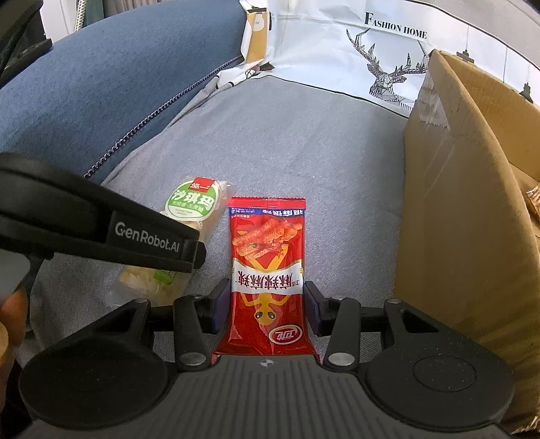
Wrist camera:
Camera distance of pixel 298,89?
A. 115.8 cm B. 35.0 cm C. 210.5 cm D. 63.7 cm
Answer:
B. 35.0 cm
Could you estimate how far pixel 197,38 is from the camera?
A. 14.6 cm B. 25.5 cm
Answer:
B. 25.5 cm
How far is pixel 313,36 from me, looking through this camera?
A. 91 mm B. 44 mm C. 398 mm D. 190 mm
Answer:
C. 398 mm
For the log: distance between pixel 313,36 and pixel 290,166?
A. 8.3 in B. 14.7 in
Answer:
B. 14.7 in
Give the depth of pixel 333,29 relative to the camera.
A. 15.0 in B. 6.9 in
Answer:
A. 15.0 in
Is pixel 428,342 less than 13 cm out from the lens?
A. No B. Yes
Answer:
B. Yes
